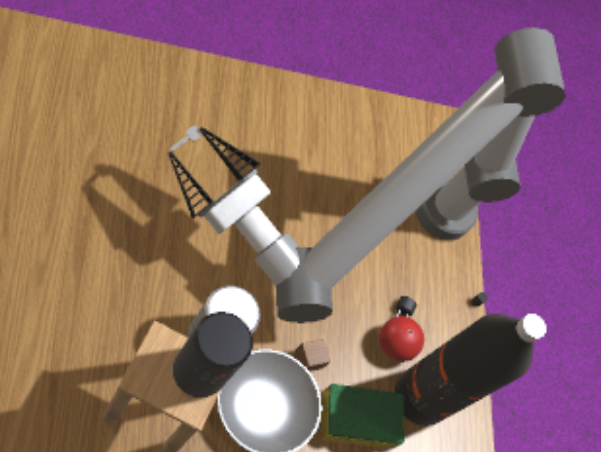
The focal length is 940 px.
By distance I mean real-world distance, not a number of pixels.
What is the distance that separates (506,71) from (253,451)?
0.58 m

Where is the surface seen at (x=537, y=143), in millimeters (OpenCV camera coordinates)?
(721, -251, 2869)

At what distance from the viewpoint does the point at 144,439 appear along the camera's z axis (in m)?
1.23

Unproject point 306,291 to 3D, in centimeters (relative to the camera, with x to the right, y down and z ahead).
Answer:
(0.8, 8.6, 124.5)

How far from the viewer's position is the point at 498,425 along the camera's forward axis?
7.908ft

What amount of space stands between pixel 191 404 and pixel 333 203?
477mm

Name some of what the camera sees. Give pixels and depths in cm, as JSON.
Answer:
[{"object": "bottle", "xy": [469, 367], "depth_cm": 118.2}, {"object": "can", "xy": [212, 355], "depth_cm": 101.4}, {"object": "sponge", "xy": [362, 415], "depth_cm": 130.2}, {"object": "bowl", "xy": [271, 404], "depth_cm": 129.9}]

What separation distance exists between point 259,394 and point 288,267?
0.18 m

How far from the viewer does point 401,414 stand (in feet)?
4.34

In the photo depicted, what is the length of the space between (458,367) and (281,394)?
257 mm

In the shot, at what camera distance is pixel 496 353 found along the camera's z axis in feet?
3.77

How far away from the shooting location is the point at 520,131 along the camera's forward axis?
1.26 meters

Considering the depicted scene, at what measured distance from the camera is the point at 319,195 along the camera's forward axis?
1476mm

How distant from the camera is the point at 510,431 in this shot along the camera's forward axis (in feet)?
7.92

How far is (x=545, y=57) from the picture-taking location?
1.15 m
